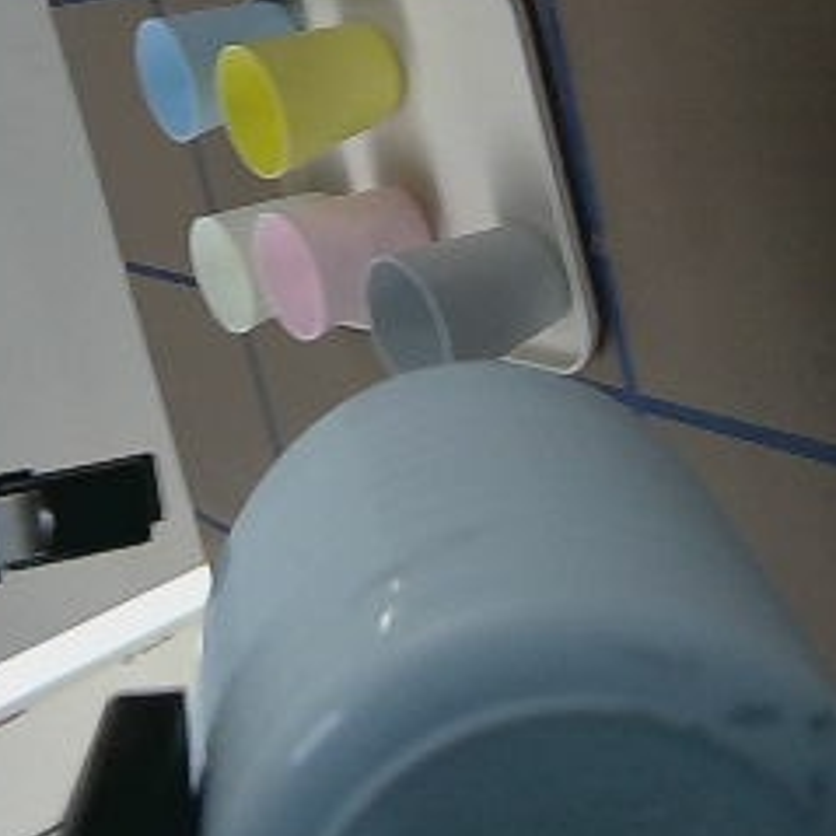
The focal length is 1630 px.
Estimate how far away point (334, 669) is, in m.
0.12
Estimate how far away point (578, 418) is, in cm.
17.0
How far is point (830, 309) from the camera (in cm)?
67.3
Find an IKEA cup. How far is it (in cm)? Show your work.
Pixel: (309, 89)
Edges: (228, 124), (390, 43)
Apparent size = √((390 - 228)² + (124 - 43)²) = 181 px
Physical size ≈ 10.1 cm
Depth = focal length × physical size / apparent size = 1630 × 10.1 / 181 = 91.0 cm
